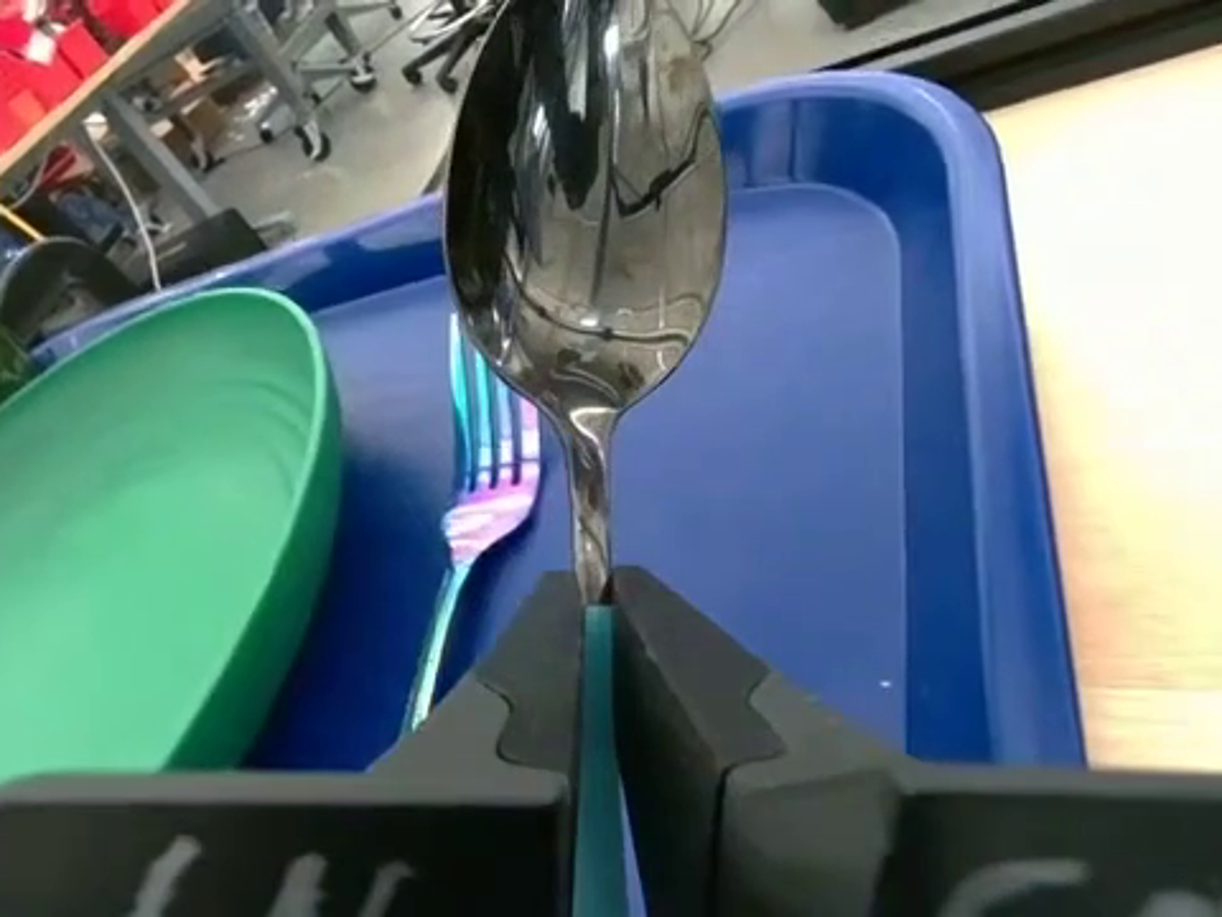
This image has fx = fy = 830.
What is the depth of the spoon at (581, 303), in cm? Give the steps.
Actual span ≈ 3.6 cm
Endpoints: (459, 303), (711, 303)
Span in the image = 711 − 459 = 252 px
Depth = focal length × actual span / span in the image = 830 × 3.6 / 252 = 11.9 cm
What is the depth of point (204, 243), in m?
2.603
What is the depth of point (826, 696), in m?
0.131
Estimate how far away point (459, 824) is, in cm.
3.5
